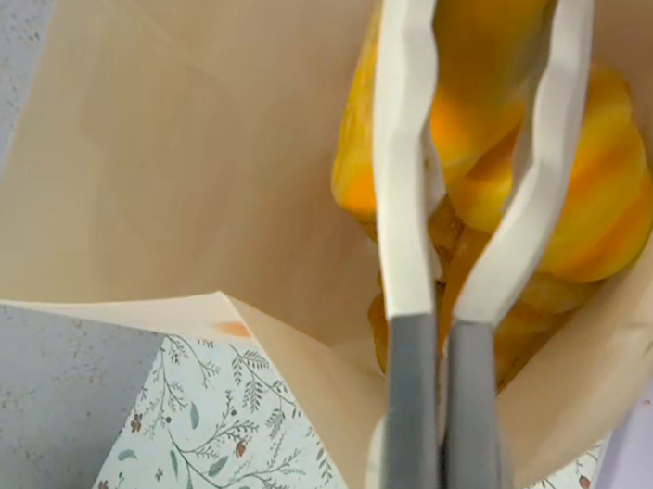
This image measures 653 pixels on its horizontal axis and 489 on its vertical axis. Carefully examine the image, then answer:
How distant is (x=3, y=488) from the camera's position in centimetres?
63.8

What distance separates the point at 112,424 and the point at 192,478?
210mm

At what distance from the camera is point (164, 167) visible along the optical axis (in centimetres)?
19.3

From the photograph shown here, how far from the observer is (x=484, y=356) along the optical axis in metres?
0.086

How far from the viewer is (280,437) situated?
46.8cm

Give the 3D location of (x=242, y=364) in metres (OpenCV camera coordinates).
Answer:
(-0.065, 0.096, 0.534)

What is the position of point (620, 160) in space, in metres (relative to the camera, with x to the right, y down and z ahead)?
(0.097, -0.026, 0.195)

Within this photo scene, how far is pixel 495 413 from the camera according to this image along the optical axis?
8.2cm

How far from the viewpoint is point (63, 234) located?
16.6cm

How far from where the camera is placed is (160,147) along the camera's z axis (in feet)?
0.626

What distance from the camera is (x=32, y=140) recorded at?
0.513 feet

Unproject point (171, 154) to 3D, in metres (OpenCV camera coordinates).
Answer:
(-0.042, -0.023, 0.195)

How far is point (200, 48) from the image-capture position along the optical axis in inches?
7.72
